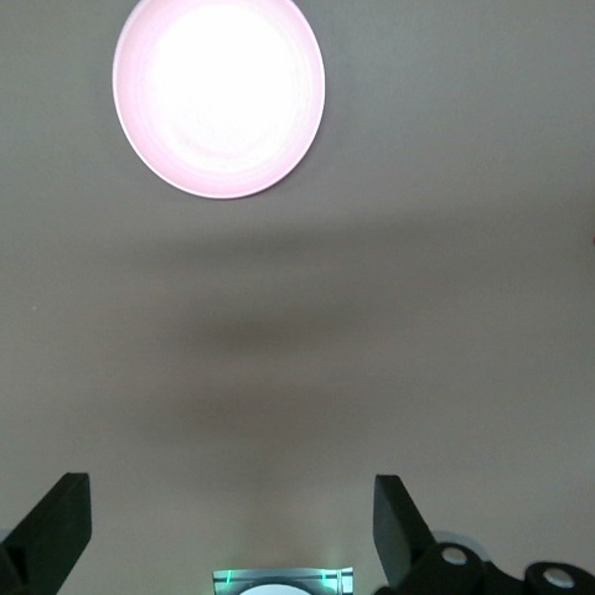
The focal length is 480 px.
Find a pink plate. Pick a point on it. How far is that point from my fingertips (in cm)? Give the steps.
Where the fingertips would meet: at (234, 484), depth ≈ 16.4 cm
Pink plate: at (217, 81), depth ≈ 45.4 cm
Ahead = object depth - fingertip depth = 45.4 - 16.4 = 29.0 cm
Right of the fingertips ≈ -3.4 cm
Down from the fingertips ≈ -27.3 cm
Distance = sqrt(ahead^2 + right^2 + down^2) = sqrt(29.0^2 + (-3.4)^2 + (-27.3)^2) = 40.0 cm
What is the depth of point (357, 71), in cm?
45.5
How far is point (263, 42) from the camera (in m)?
0.440
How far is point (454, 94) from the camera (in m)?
0.459
